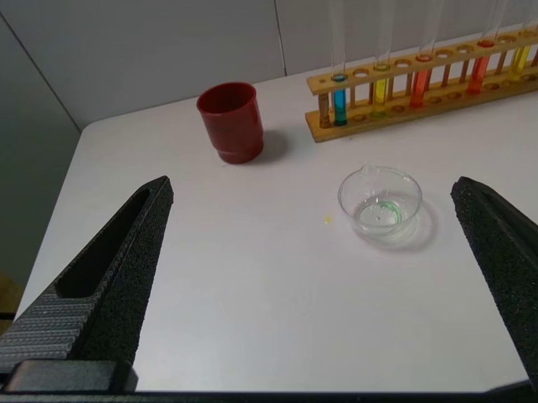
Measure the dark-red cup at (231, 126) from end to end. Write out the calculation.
Real size ~ 11.5 cm
Edges: (223, 83), (238, 163)
Apparent size = sqrt((238 - 223)**2 + (163 - 83)**2) = 81 px
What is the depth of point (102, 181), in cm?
54.8
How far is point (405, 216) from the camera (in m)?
0.414
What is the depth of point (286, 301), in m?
0.368
